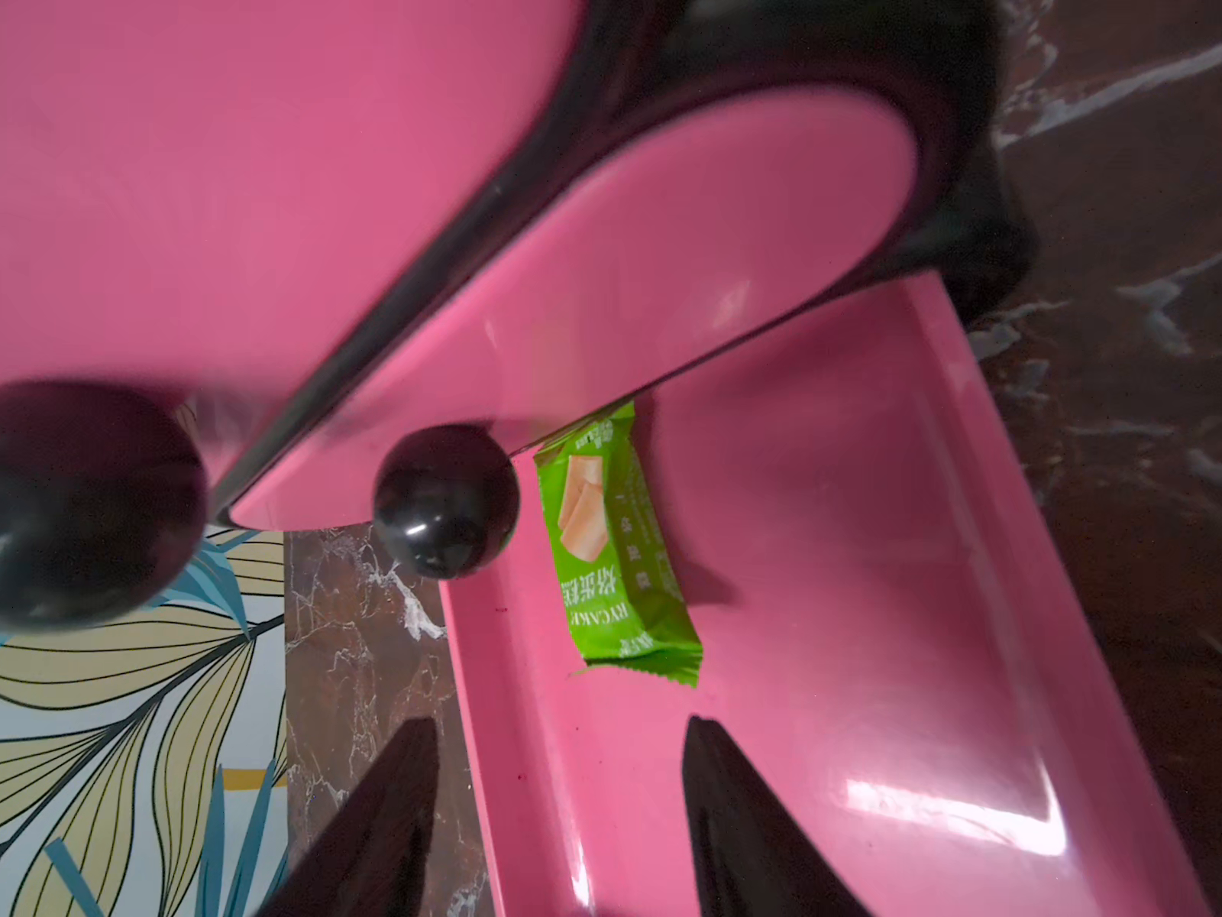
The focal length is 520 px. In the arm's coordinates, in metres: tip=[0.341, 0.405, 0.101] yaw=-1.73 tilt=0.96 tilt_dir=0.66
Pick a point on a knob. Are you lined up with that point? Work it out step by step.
Knob: at (45, 504)
Where the gripper would land if lowered straight down: (749, 670)
Offset right in the picture: about -0.009 m
Offset up in the picture: about 0.040 m
Picture right, in the arm's axes = (cos(yaw), sin(yaw)) = (cos(-1.73), sin(-1.73)) = (-0.159, -0.987)
Picture up, in the arm's axes = (-sin(yaw), cos(yaw)) = (0.987, -0.159)
Move = offset right * picture right + offset up * picture up = -0.009 * (-0.159, -0.987) + 0.040 * (0.987, -0.159) = (0.041, 0.003) m
Goal = tip + move = (0.341, 0.405) + (0.041, 0.003) = (0.382, 0.408) m
Length of the move = sqrt(0.041^2 + 0.003^2) = 0.041 m
Lined up (within 0.02 m)? 0.041 >= 0.02, so no
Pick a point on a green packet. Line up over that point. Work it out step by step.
Green packet: at (618, 555)
Where the gripper would land if lowered straight down: (749, 670)
Offset right in the picture: about -0.026 m
Offset up in the picture: about 0.030 m
Picture right, in the arm's axes = (cos(yaw), sin(yaw)) = (cos(-1.73), sin(-1.73)) = (-0.159, -0.987)
Picture up, in the arm's axes = (-sin(yaw), cos(yaw)) = (0.987, -0.159)
Move = offset right * picture right + offset up * picture up = -0.026 * (-0.159, -0.987) + 0.030 * (0.987, -0.159) = (0.034, 0.021) m
Goal = tip + move = (0.341, 0.405) + (0.034, 0.021) = (0.375, 0.426) m
Length of the move = sqrt(0.034^2 + 0.021^2) = 0.040 m
Lined up before the move (within 0.02 m)? 0.040 >= 0.02, so no
